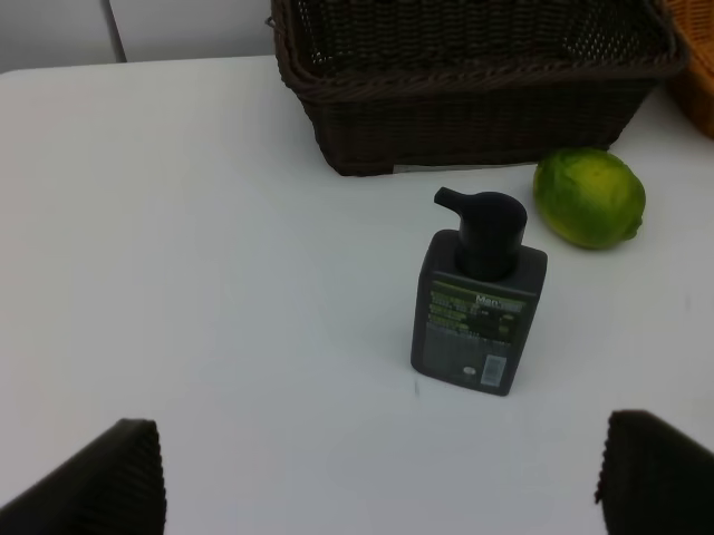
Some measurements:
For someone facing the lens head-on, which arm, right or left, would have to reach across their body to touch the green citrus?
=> right
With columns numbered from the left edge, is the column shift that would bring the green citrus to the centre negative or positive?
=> negative
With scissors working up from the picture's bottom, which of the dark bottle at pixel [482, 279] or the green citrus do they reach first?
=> the dark bottle
